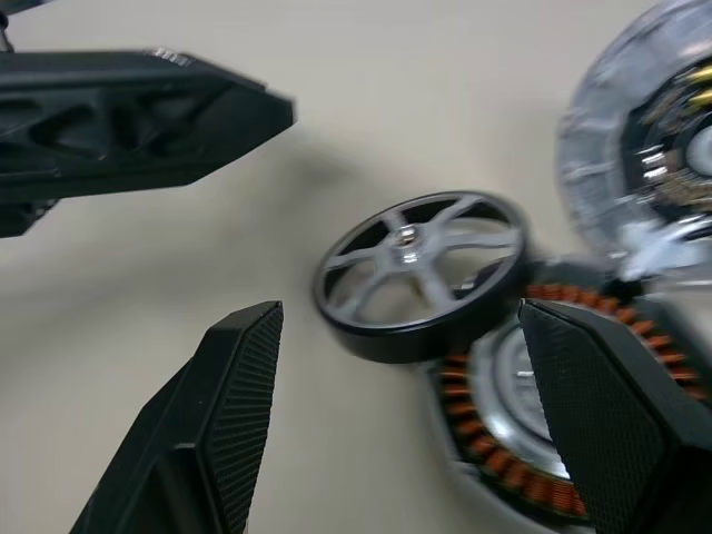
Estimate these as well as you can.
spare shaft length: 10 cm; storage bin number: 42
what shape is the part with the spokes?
it's round like a little wheel, with a black rim.
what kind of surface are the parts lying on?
a plain, off-white surface
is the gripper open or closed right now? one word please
open
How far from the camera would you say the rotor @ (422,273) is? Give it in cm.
14.9 centimetres
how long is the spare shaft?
10 cm
